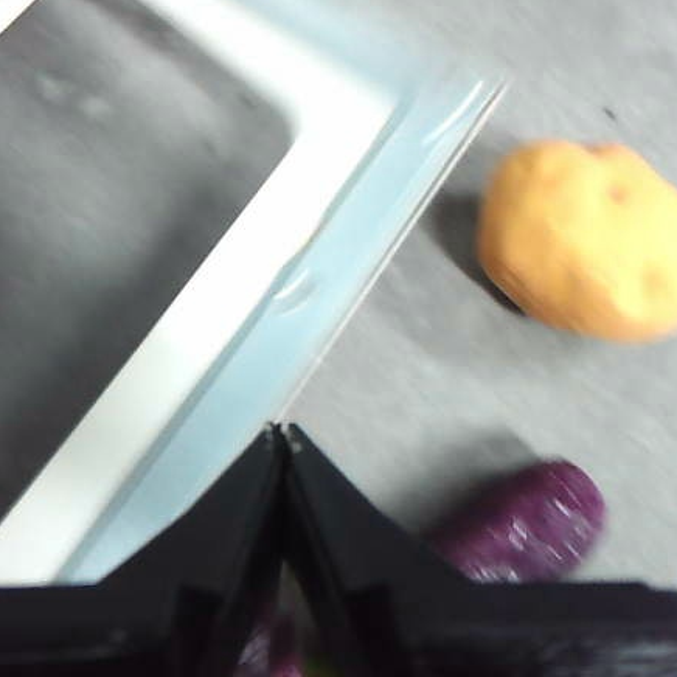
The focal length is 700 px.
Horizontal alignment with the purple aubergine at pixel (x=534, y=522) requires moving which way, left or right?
right
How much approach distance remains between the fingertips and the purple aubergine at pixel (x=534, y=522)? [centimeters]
8.1 centimeters
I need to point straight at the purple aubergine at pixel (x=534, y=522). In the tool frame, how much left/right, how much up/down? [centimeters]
7.9 centimeters to the right, 7.2 centimeters down
